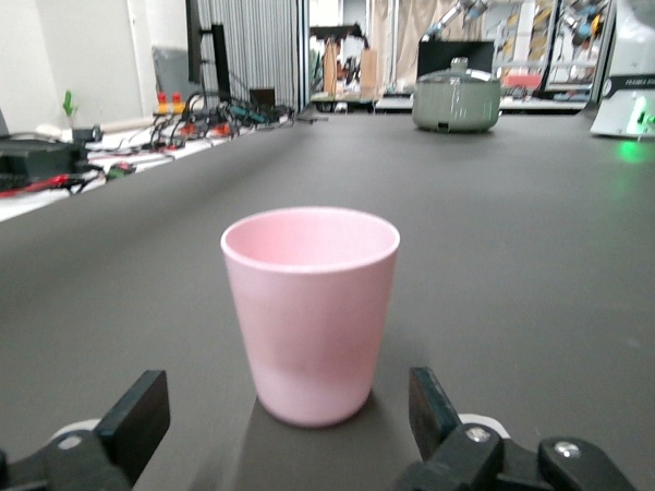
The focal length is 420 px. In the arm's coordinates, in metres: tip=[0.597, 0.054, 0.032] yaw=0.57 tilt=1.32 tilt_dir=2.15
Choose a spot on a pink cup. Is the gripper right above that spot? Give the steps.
Pink cup: at (311, 270)
Spot straight below the gripper: (295, 455)
Error right in the image ≈ 0.010 m
Error up in the image ≈ 0.006 m
Image right, in the arm's axes = (cos(yaw), sin(yaw)) = (cos(0.57), sin(0.57)) = (0.842, 0.540)
Image up, in the arm's axes = (-sin(yaw), cos(yaw)) = (-0.540, 0.842)
Move = error right · image right + error up · image up = 0.010 · (0.842, 0.540) + 0.006 · (-0.540, 0.842) = (0.005, 0.010) m
New position = tip + move = (0.597, 0.054) + (0.005, 0.010) = (0.602, 0.064) m
Distance to move = √(0.005² + 0.010²) = 0.011 m
Lined up (within 0.02 m)? 0.011 < 0.02, so yes
